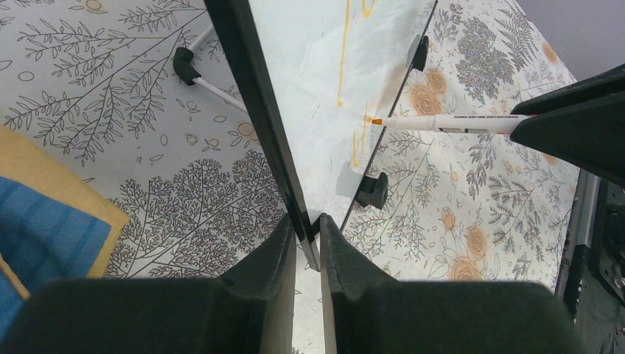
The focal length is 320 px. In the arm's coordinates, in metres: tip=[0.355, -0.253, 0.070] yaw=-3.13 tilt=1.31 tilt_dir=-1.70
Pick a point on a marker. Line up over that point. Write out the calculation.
Marker: pixel (480, 125)
Spot straight below the gripper: (266, 243)
Gap right in the image: about 0.080 m
Gap up in the image: about 0.051 m
Image right, in the arm's axes = (cos(yaw), sin(yaw)) = (cos(-3.13), sin(-3.13)) = (-1.000, -0.012)
Image up, in the arm's axes = (-sin(yaw), cos(yaw)) = (0.012, -1.000)
Move = gap right * image right + gap up * image up = 0.080 * (-1.000, -0.012) + 0.051 * (0.012, -1.000) = (-0.079, -0.052) m
Target = tip + move = (0.355, -0.253) + (-0.079, -0.052) = (0.276, -0.305) m
Distance to move = sqrt((-0.079)^2 + (-0.052)^2) = 0.095 m
Lined up to begin with (within 0.02 m)? 0.095 >= 0.02, so no
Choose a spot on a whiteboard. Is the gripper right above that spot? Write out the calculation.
Whiteboard: pixel (337, 43)
Spot straight below the gripper: (266, 243)
Gap right in the image: about -0.026 m, ignoring height (the point only appears right of the landing spot because of the viewpoint)
Gap up in the image: about 0.033 m
Image right, in the arm's axes = (cos(yaw), sin(yaw)) = (cos(-3.13), sin(-3.13)) = (-1.000, -0.012)
Image up, in the arm's axes = (-sin(yaw), cos(yaw)) = (0.012, -1.000)
Move = gap right * image right + gap up * image up = -0.026 * (-1.000, -0.012) + 0.033 * (0.012, -1.000) = (0.026, -0.033) m
Target = tip + move = (0.355, -0.253) + (0.026, -0.033) = (0.381, -0.286) m
Distance to move = sqrt(0.026^2 + (-0.033)^2) = 0.042 m
Lined up (within 0.02 m)? 0.042 >= 0.02, so no
